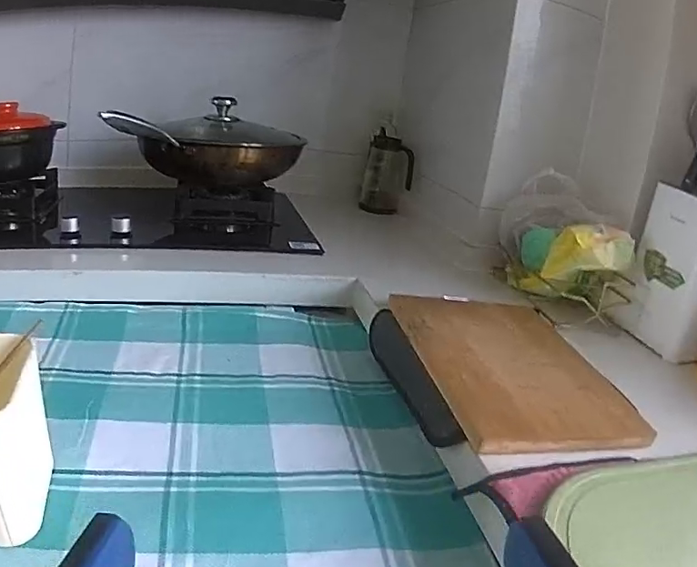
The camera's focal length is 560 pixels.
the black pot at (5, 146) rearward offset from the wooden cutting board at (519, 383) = 11 inches
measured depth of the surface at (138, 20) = 44 inches
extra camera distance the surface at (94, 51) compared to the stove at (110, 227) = 8 inches
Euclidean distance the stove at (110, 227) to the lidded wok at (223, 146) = 9 inches
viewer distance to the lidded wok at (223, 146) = 35 inches
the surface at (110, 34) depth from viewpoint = 44 inches
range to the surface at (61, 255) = 30 inches
